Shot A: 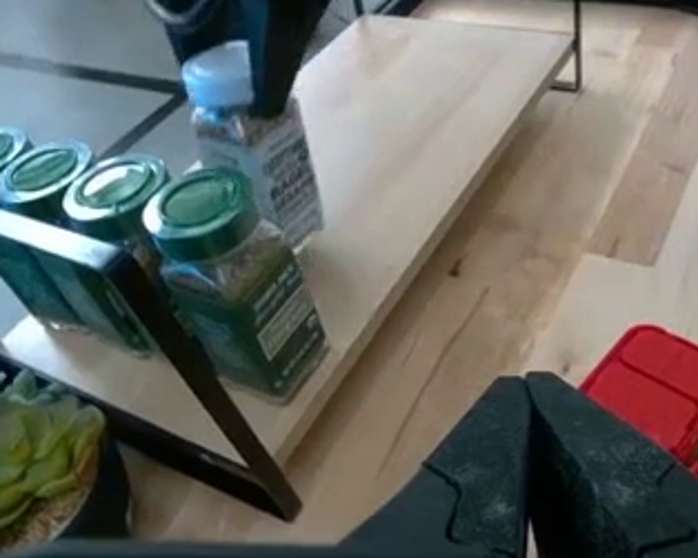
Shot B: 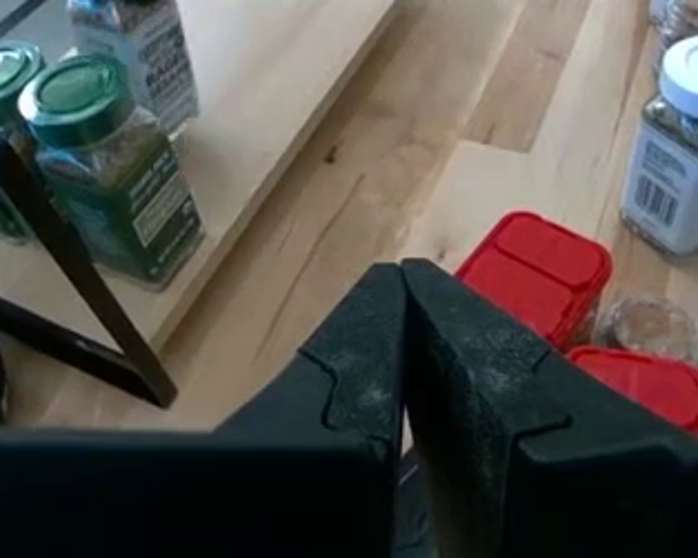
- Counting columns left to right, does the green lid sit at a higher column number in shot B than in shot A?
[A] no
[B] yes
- A
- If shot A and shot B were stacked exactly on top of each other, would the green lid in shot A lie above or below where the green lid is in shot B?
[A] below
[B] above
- A
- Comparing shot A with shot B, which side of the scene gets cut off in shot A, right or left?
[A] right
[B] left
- A
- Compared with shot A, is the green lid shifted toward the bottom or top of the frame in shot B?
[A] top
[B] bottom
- A
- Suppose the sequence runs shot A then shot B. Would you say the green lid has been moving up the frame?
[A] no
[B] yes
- B
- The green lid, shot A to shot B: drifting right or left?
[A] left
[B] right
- A
